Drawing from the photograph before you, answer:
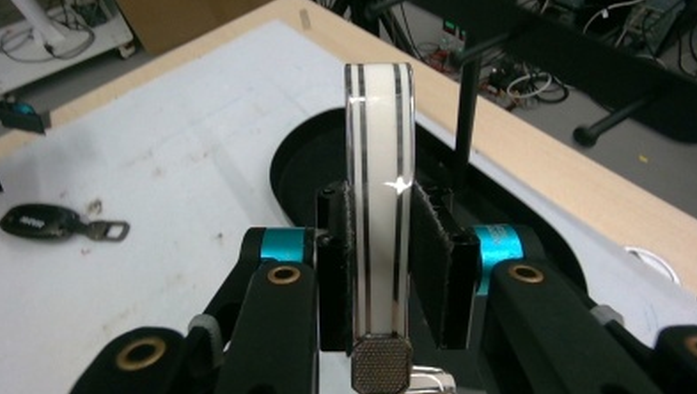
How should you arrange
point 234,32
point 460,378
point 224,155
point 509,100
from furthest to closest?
point 509,100, point 234,32, point 224,155, point 460,378

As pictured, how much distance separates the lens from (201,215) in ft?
1.24

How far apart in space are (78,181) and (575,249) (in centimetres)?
50.7

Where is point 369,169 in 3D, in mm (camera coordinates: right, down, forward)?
(5, -6, 90)

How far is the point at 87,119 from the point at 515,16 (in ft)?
1.73

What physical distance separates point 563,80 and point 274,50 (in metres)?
0.44

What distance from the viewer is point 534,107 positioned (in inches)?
51.07

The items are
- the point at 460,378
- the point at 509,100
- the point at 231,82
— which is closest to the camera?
the point at 460,378

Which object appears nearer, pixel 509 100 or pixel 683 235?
pixel 683 235

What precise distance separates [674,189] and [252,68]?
1145mm

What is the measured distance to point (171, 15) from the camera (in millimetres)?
1697

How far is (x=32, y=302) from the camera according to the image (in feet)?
1.12

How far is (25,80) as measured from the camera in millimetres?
1653

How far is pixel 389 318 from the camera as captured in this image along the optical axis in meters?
0.10

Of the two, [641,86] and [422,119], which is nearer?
[641,86]

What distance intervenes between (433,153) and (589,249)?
0.15m

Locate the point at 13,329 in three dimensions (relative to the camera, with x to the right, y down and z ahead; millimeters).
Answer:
(-293, 116, 328)

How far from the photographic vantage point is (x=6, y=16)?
80.29 inches

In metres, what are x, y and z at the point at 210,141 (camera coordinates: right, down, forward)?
(-0.160, -0.065, 0.442)

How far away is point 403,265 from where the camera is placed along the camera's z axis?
0.310 feet

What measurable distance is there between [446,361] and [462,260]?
22.7 cm

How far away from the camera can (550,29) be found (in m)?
0.17

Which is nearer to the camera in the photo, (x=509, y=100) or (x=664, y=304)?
(x=664, y=304)
